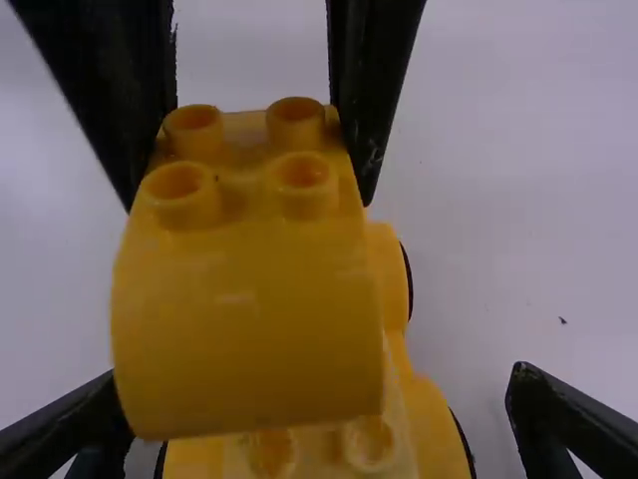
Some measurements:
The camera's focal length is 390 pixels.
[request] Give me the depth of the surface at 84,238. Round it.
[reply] 6 in
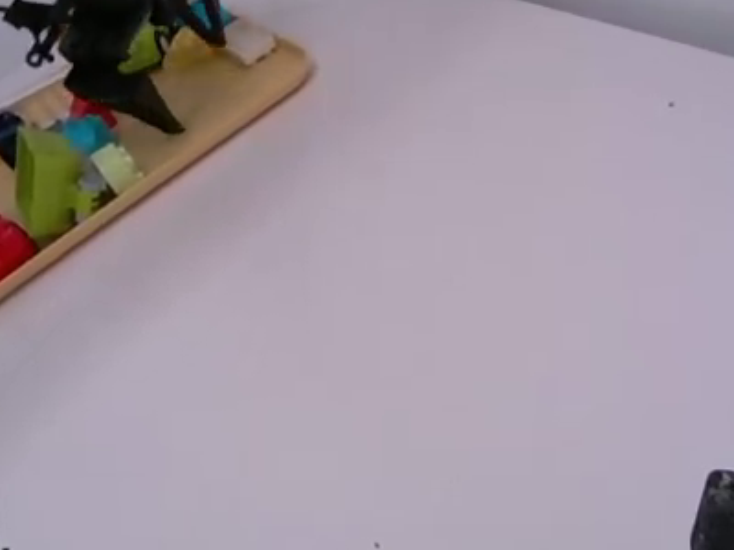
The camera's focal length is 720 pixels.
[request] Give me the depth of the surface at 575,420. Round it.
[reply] 12 in
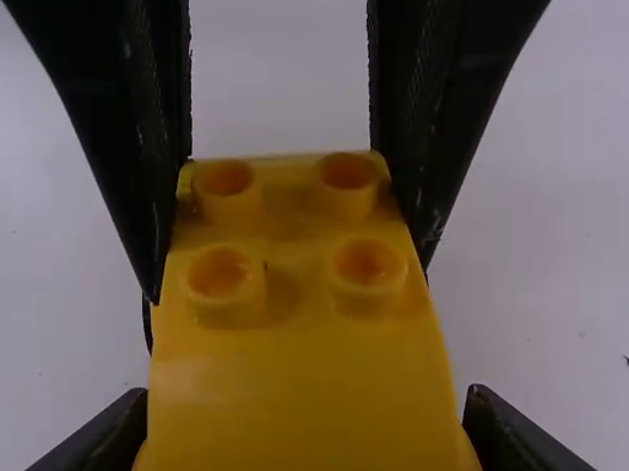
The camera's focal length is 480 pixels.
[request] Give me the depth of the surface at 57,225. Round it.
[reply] 6 in
